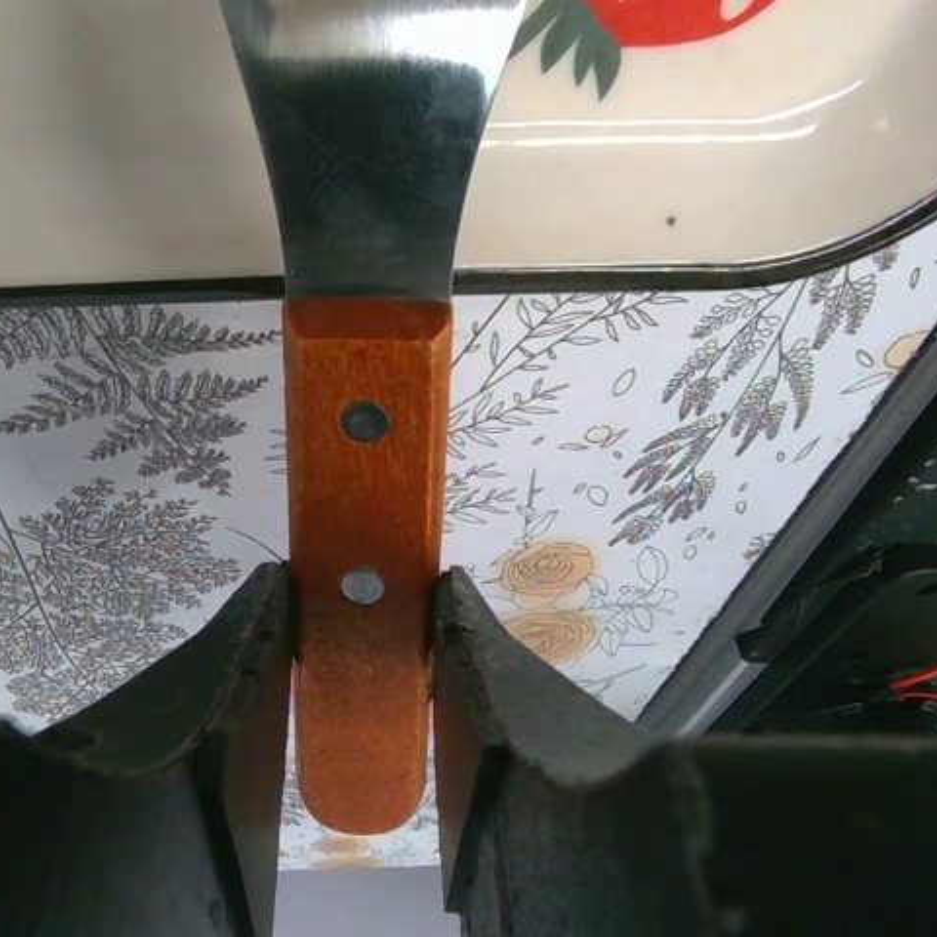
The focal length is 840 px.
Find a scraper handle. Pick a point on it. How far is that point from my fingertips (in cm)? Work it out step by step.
Where the fingertips would meet: at (360, 583), depth ≈ 14.9 cm
Scraper handle: at (366, 346), depth ≈ 11.0 cm
Ahead = object depth - fingertip depth = 11.0 - 14.9 = -3.9 cm
Right of the fingertips ≈ 0.1 cm
Down from the fingertips ≈ -3.6 cm
Distance = √(ahead² + right² + down²) = √((-3.9)² + 0.1² + (-3.6)²) = 5.3 cm
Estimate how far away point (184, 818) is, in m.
0.056
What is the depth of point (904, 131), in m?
0.135
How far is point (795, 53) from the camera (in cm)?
12.5
